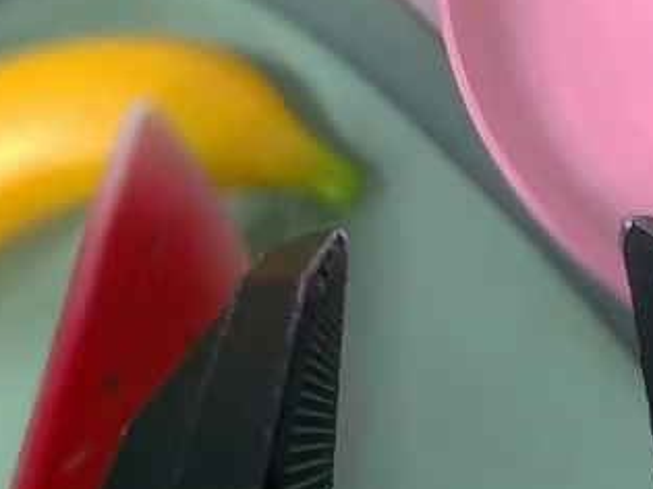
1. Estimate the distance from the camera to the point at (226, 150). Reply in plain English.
Approximately 0.177 metres.
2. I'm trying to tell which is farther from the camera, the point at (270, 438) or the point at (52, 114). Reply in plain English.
The point at (52, 114) is farther.
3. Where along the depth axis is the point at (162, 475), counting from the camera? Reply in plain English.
The point at (162, 475) sits about 0.065 metres away.
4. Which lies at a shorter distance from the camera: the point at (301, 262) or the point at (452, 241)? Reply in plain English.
The point at (301, 262) sits closer.
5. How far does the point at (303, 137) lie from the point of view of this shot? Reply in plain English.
About 0.178 metres from the camera.
